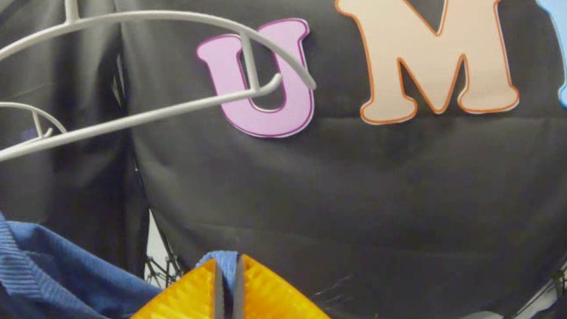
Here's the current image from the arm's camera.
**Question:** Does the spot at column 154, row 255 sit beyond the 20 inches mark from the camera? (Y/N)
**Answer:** Y

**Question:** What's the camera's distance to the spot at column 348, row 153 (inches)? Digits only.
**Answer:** 24.0

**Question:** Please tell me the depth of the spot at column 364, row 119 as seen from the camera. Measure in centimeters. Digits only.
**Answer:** 54.6

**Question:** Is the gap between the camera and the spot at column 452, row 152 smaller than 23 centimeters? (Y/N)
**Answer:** N

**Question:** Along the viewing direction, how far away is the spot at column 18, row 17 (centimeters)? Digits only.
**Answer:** 43.1

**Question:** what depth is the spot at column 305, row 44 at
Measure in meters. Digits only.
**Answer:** 0.543

